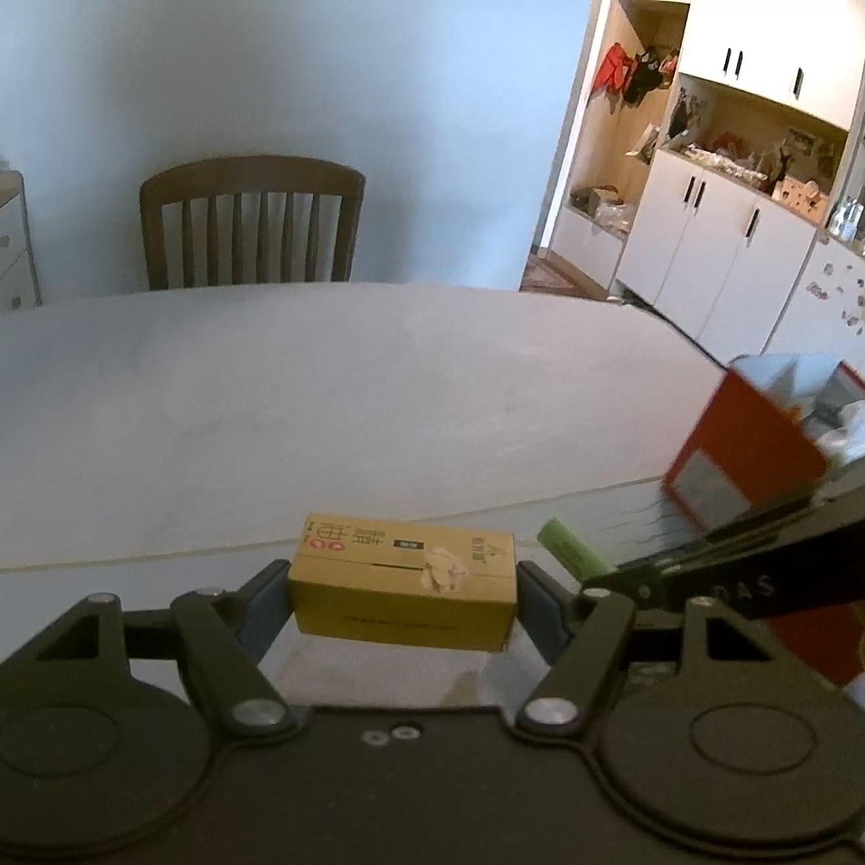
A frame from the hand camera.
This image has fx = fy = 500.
Q: If the image were rotated by four quarter turns, would the red box near [751, 460] sit on the left or right?
A: right
Q: Is the right half of the image free of the part of the red box near [751, 460]?
A: no
